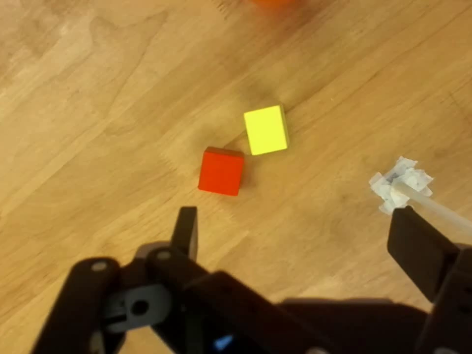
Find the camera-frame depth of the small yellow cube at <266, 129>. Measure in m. Its depth is about 0.280 m.
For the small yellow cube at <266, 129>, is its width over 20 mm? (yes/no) Yes
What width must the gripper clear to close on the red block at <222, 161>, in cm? roughly 3.3 cm
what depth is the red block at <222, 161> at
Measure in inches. 11.3 in from the camera.
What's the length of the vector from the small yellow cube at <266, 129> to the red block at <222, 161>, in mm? 42 mm
